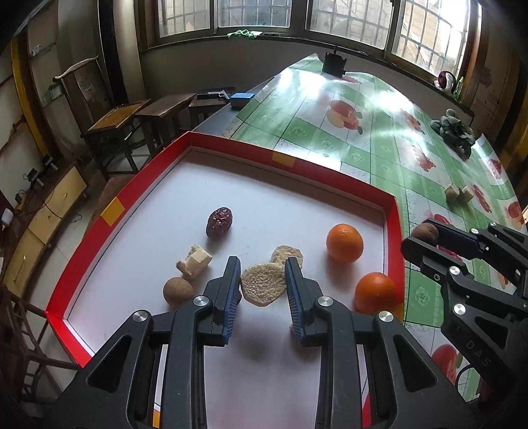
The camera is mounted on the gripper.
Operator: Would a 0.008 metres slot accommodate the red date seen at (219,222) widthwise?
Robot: no
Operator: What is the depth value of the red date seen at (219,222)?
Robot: ~0.163 metres
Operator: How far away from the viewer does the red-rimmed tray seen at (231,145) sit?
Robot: ~0.227 metres
